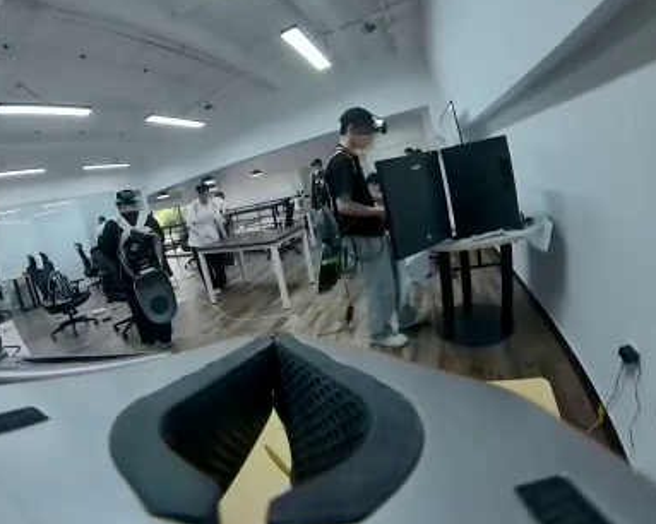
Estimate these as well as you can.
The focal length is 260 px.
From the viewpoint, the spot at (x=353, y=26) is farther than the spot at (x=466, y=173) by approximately 1.2 metres.
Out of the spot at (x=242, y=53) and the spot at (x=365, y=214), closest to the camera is the spot at (x=365, y=214).
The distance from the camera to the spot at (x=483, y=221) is 1.3 metres.
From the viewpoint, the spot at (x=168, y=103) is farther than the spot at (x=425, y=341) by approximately 2.0 metres.
